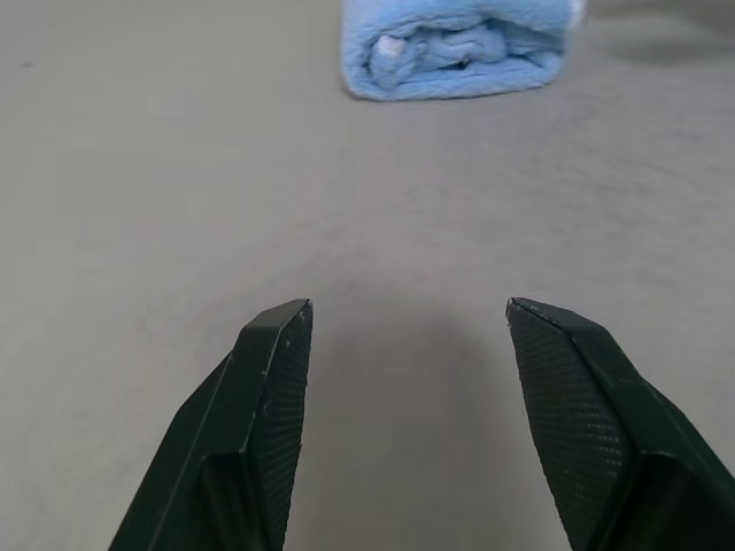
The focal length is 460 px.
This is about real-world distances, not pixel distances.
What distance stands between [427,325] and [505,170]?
0.295ft

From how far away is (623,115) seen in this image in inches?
8.16

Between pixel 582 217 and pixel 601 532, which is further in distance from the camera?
pixel 582 217

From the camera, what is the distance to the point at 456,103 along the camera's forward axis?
22.5 cm

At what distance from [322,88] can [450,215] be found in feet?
0.366

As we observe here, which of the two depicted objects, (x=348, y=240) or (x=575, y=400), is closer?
(x=575, y=400)

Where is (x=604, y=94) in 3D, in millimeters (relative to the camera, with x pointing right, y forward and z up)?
(115, 216, 89)

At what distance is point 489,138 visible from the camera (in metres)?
0.208

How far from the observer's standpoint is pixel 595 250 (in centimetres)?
16.3

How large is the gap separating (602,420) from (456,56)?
0.187 metres

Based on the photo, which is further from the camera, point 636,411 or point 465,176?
point 465,176

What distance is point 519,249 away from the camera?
6.45 inches

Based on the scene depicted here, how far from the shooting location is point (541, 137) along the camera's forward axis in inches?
8.14

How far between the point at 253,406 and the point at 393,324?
85mm

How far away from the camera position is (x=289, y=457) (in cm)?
7.7

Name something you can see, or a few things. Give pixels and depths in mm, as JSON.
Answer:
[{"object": "towel", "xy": [454, 47], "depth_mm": 203}]

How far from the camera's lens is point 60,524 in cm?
12.3

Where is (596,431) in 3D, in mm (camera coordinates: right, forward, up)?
(33, 65, -22)
